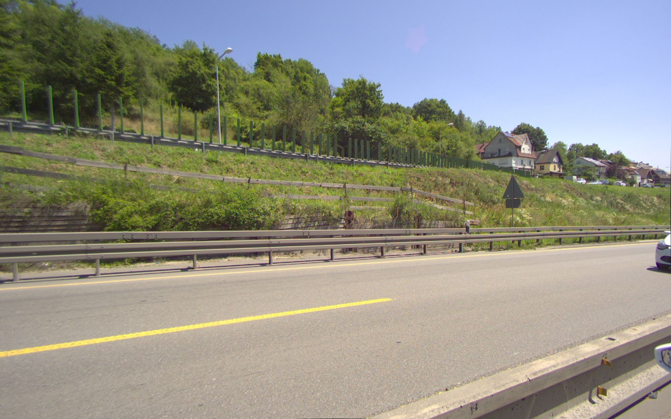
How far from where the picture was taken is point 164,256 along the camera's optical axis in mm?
9822

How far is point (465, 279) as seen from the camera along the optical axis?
7607mm

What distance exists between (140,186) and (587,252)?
51.4ft

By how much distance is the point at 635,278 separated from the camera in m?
8.08

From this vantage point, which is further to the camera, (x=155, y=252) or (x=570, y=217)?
(x=570, y=217)

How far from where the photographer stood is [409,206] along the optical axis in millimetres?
14743

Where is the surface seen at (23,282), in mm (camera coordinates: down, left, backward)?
(1297, 5996, -6551)

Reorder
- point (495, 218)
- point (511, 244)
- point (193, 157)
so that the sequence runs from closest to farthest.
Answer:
point (193, 157) → point (511, 244) → point (495, 218)

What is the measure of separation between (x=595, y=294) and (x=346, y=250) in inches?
315

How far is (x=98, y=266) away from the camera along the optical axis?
818 centimetres

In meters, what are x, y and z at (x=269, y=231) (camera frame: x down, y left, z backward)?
(0.51, 1.89, -9.51)

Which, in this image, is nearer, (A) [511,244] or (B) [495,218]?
(A) [511,244]

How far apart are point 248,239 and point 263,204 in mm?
1212

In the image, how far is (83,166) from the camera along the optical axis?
10.4 metres

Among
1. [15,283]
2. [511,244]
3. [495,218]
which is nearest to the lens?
[15,283]

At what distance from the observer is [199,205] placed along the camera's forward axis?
10024 millimetres

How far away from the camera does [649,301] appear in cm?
597

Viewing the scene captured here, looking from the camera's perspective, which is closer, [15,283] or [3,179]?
[15,283]

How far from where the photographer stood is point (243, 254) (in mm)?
10900

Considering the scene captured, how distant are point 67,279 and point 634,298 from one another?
10837 mm

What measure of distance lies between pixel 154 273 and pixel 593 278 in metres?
9.97

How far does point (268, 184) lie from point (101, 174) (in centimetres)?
586

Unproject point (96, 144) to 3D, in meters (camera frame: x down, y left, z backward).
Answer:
(-2.24, 8.28, -11.81)
